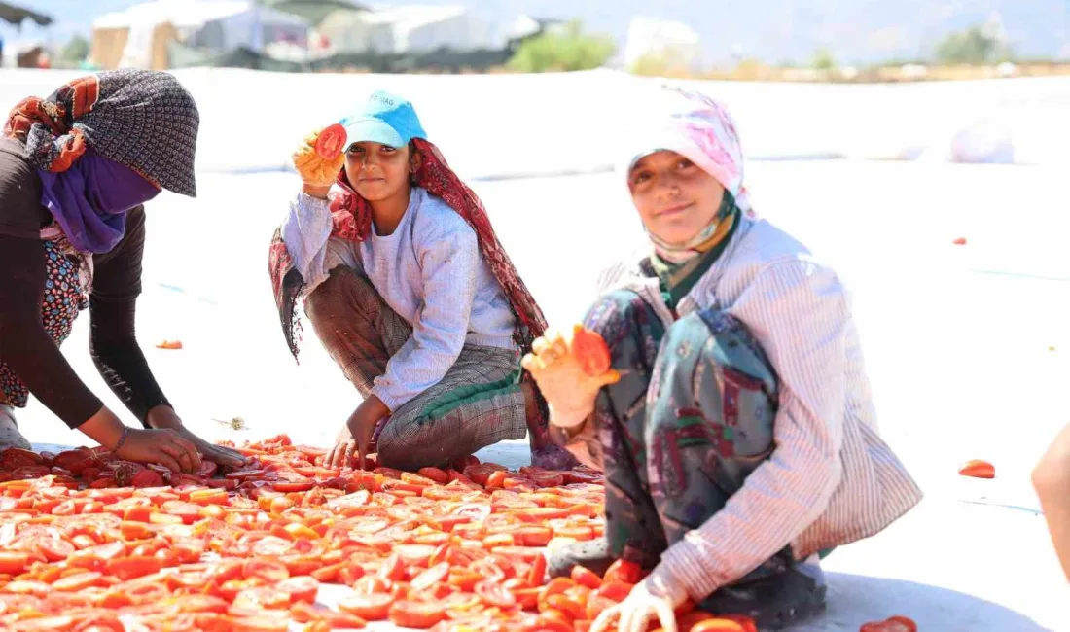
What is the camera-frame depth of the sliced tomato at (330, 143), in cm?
357.0
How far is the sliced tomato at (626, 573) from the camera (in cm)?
241.0
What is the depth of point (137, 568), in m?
2.607
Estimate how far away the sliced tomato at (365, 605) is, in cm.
240.0
